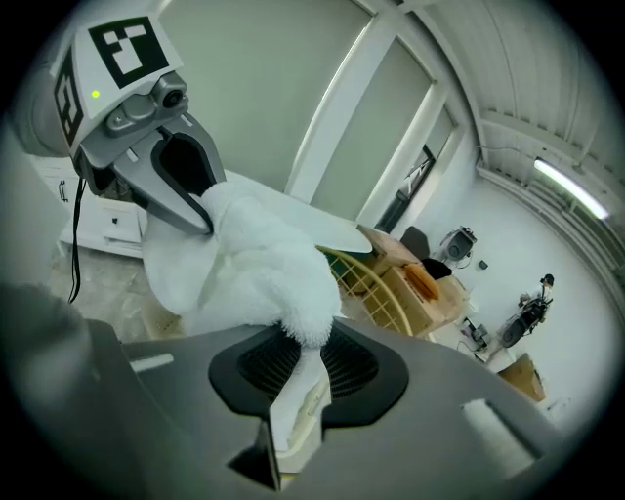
The 3D distance between the surface at (369, 194) and the surface at (394, 183) comes to 0.3 m.
When the surface at (427, 271) and the surface at (369, 194) are compared by camera distance, the farther is the surface at (369, 194).
Measured from the camera, the surface at (326, 181) is 1.3 m away.
In this image, the depth of the surface at (396, 257) is roughly 1.1 m.
Between the surface at (428, 322) and the surface at (404, 172), the nearer to the camera turns out to be the surface at (428, 322).
The real-world distance between the surface at (396, 257) and the surface at (428, 322) is approximately 0.5 m.
The distance between the lens and the surface at (394, 183) is 1.4 m.
